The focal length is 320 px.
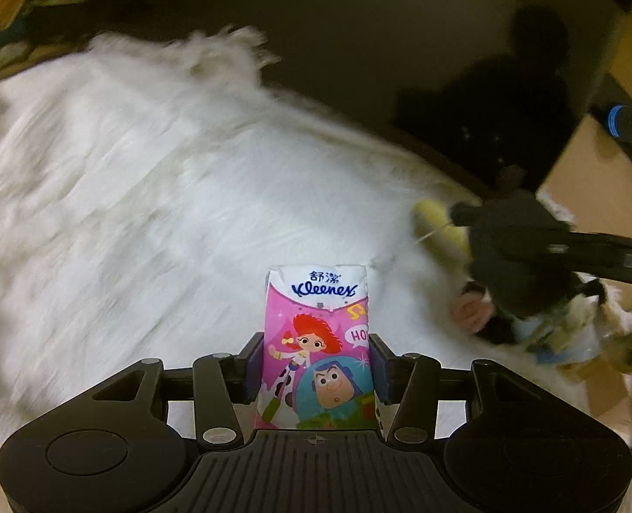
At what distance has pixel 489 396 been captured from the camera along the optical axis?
0.070 metres

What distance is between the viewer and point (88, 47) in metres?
0.344

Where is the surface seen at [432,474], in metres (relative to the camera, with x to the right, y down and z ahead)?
(0.021, 0.040, 0.048)

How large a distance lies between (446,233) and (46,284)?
0.362 metres

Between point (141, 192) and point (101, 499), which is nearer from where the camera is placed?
point (101, 499)

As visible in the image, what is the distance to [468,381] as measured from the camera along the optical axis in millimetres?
86

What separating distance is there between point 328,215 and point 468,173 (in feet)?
0.664

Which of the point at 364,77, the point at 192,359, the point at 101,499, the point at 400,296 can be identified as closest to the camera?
the point at 101,499

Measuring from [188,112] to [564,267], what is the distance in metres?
0.357

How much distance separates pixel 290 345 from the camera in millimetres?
140

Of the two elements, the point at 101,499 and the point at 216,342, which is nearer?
the point at 101,499

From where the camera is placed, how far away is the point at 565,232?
16.1cm

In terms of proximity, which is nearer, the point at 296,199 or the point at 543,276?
the point at 543,276

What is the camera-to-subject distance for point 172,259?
0.232 m

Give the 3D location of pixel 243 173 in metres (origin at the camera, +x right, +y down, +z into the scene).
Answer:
(-0.065, -0.075, 0.285)

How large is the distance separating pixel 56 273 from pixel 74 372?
0.254 feet

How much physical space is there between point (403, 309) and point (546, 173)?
0.842 ft

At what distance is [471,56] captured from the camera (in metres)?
0.297

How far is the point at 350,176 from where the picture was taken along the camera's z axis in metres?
0.325

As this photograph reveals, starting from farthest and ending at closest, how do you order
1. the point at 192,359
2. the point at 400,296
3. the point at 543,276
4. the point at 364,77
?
the point at 364,77, the point at 400,296, the point at 192,359, the point at 543,276

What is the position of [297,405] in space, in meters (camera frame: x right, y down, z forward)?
(-0.007, 0.060, 0.123)

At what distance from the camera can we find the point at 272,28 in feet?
1.133

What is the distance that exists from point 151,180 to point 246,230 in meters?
0.098
